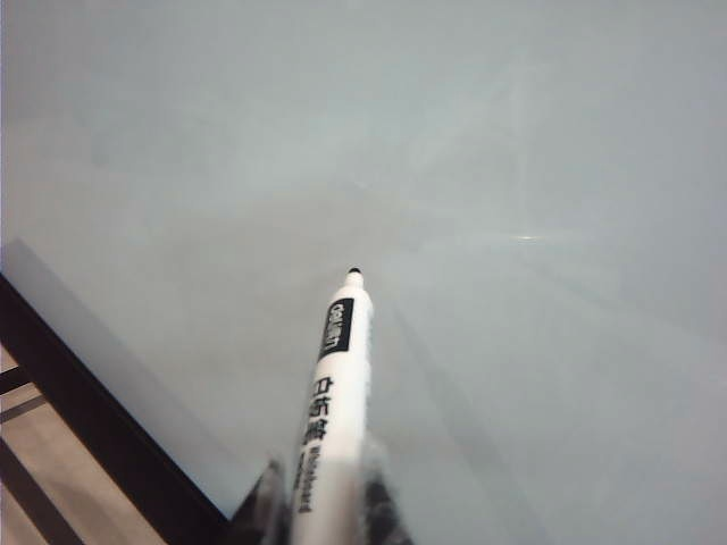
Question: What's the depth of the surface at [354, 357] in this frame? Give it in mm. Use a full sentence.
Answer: From where the picture was taken, the surface at [354, 357] is about 133 millimetres away.

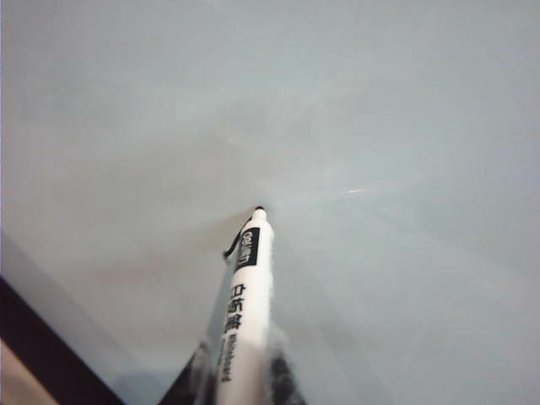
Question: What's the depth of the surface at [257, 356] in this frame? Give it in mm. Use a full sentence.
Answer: From where the picture was taken, the surface at [257, 356] is about 97 millimetres away.

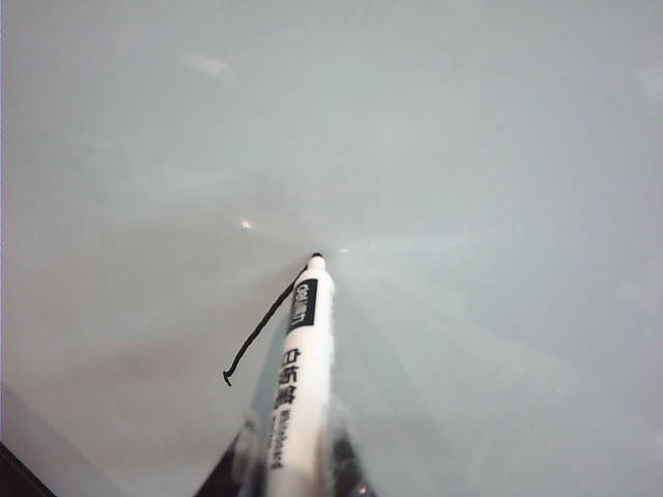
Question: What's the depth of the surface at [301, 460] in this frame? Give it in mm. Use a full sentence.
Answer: From where the picture was taken, the surface at [301, 460] is about 84 millimetres away.

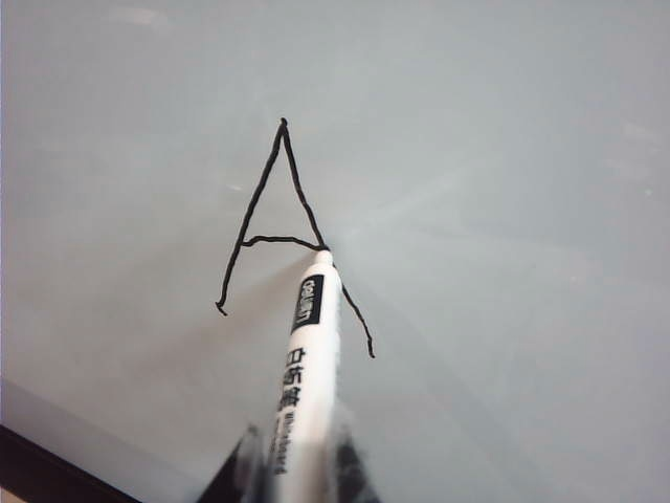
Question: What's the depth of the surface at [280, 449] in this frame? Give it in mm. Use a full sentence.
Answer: From where the picture was taken, the surface at [280, 449] is about 95 millimetres away.

